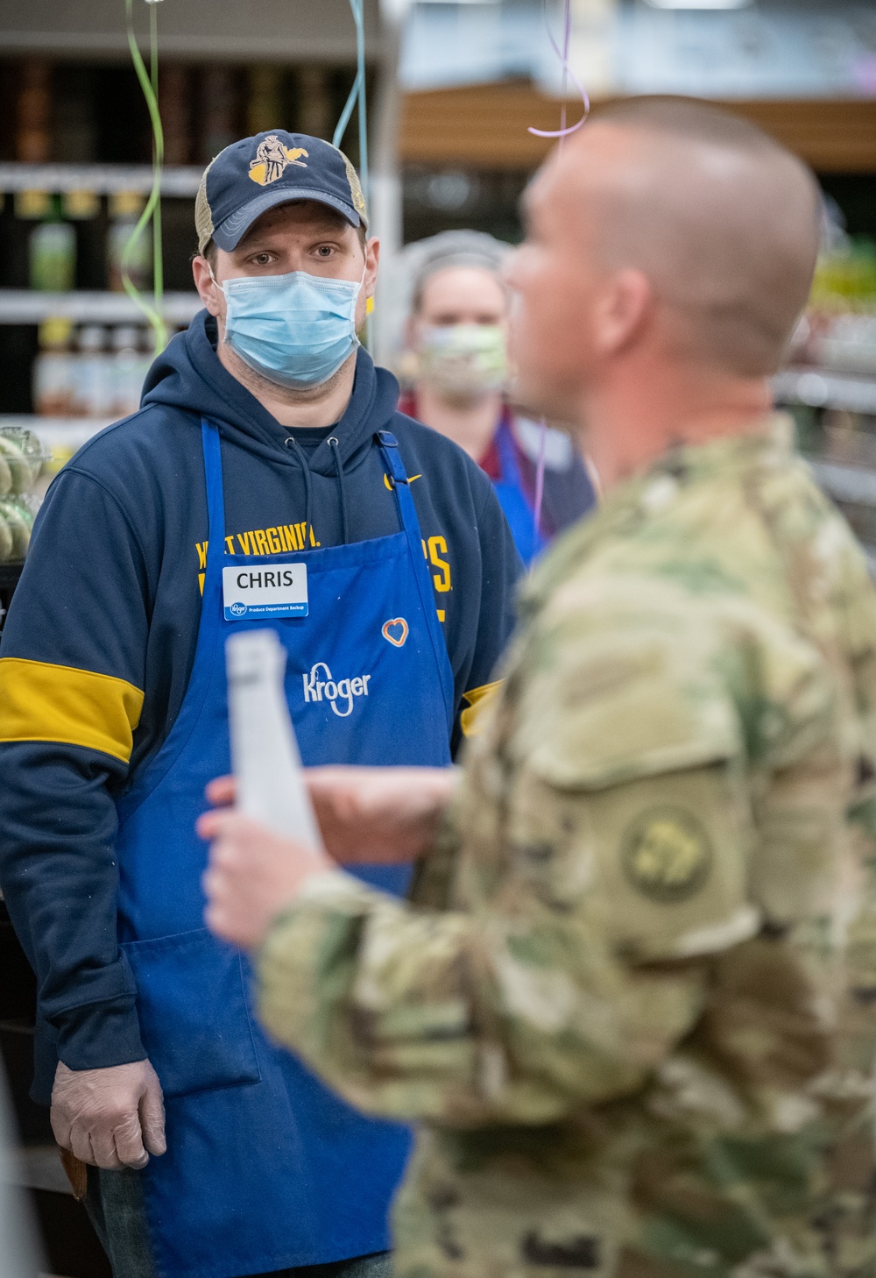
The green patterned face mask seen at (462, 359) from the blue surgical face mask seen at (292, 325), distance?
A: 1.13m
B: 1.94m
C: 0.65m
A
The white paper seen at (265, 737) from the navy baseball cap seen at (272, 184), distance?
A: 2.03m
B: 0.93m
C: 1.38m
B
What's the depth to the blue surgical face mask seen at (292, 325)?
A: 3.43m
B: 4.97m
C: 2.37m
C
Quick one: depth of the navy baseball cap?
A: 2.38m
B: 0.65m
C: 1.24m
A
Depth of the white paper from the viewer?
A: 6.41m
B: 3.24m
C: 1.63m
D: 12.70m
C
